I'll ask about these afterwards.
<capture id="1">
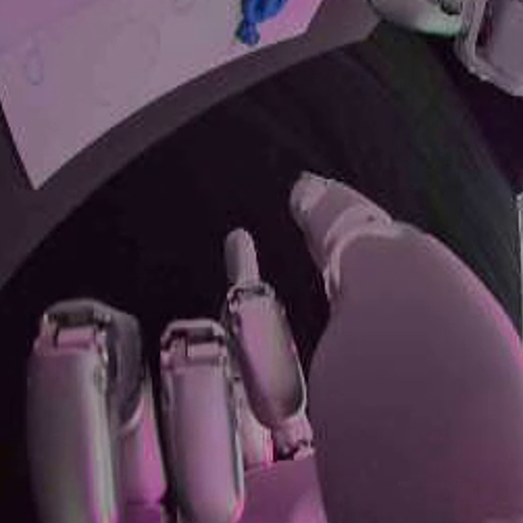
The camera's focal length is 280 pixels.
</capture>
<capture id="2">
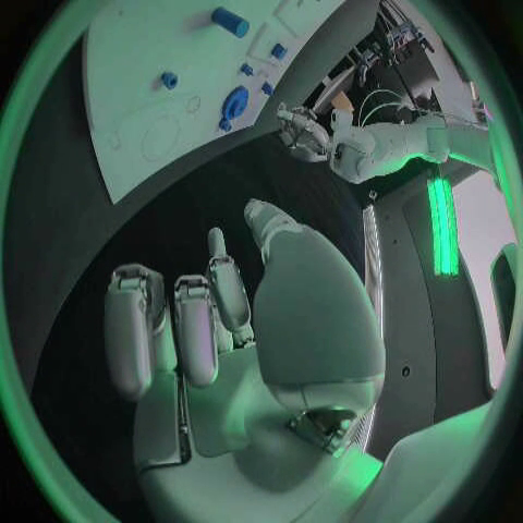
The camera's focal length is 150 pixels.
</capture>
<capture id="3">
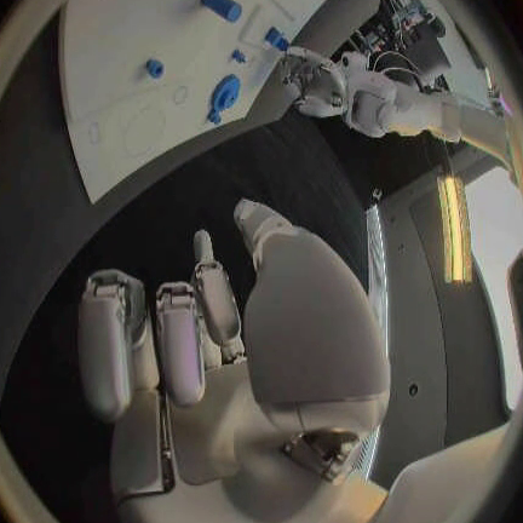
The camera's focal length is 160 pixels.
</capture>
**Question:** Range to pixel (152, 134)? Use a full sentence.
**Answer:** In this image, the depth of pixel (152, 134) is roughly 165 millimeters.

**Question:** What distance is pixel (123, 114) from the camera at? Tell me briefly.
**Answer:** Pixel (123, 114) sits 104 millimeters from the camera.

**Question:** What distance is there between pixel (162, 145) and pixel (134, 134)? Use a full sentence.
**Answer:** The segment joining pixel (162, 145) and pixel (134, 134) has a length of 69 millimeters.

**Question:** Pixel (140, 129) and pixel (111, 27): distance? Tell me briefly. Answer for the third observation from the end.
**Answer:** Going straight from pixel (140, 129) to pixel (111, 27) covers 147 millimeters.

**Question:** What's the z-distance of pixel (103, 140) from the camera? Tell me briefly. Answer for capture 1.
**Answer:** From the lens, pixel (103, 140) is about 260 millimeters away.

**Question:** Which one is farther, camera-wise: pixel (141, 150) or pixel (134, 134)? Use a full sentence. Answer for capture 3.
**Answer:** Of the pair pixel (141, 150) and pixel (134, 134), the one farther out is pixel (141, 150).

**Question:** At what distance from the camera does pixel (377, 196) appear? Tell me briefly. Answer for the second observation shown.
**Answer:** The camera is separated from pixel (377, 196) by 2224 millimeters.

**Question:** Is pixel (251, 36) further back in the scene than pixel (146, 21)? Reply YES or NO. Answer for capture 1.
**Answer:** YES.

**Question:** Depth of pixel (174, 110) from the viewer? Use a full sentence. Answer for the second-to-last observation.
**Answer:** The estimated depth of pixel (174, 110) from the camera is 135 millimeters.

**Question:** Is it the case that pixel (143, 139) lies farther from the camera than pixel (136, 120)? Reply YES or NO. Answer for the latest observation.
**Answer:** YES.

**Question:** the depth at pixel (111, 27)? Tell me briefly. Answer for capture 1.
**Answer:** From the lens, pixel (111, 27) is about 158 millimeters away.

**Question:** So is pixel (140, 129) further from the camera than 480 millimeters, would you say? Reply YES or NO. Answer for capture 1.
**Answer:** NO.

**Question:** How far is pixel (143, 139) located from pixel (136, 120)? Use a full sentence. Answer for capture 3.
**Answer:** Measured in 3D, the distance from pixel (143, 139) to pixel (136, 120) is 35 millimeters.

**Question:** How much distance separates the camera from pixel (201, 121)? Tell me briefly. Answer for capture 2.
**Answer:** The camera is separated from pixel (201, 121) by 200 millimeters.

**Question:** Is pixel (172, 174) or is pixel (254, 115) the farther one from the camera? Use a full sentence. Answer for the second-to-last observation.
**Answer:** Between pixel (172, 174) and pixel (254, 115), the one lying at greater depth is pixel (254, 115).

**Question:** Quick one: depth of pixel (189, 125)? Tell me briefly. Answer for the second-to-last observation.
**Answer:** Along the camera's viewing axis, pixel (189, 125) is 183 millimeters out.

